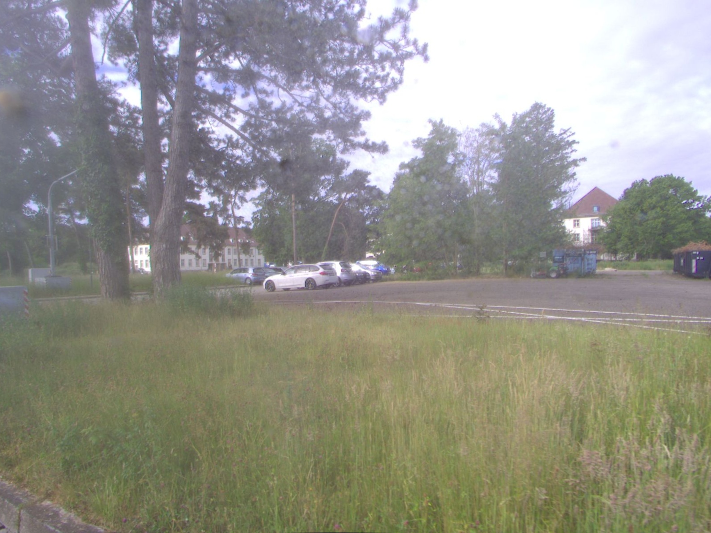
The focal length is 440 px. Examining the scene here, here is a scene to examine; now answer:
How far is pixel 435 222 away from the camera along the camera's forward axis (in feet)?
101

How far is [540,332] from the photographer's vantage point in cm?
637

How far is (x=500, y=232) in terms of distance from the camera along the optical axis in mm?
29856

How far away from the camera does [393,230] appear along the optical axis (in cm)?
2875

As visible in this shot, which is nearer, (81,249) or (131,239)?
(131,239)

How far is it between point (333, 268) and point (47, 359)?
62.7 ft

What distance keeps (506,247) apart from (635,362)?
25277 mm

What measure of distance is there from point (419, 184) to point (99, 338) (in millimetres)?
26359

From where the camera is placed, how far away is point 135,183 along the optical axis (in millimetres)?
59701

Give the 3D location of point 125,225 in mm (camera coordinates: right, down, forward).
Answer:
(-6230, -1056, 11535)

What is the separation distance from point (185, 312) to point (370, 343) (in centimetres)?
498

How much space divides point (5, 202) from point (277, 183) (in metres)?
29.1

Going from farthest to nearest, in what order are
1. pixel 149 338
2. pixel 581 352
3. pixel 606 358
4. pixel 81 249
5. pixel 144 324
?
pixel 81 249 → pixel 144 324 → pixel 149 338 → pixel 581 352 → pixel 606 358

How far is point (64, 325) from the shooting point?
7.51 m

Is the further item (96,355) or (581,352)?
(96,355)

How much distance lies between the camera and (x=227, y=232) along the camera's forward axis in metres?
38.7

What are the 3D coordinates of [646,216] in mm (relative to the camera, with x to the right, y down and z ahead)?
(42396, -6906, 65735)

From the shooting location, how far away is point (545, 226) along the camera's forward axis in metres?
29.1

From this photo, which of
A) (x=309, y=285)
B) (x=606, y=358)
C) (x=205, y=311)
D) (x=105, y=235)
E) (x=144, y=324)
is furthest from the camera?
(x=309, y=285)

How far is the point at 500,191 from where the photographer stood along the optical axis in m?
31.5

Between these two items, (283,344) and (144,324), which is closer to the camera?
(283,344)

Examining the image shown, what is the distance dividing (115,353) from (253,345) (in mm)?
1814

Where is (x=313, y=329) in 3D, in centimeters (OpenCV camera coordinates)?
(-61, 88, 631)
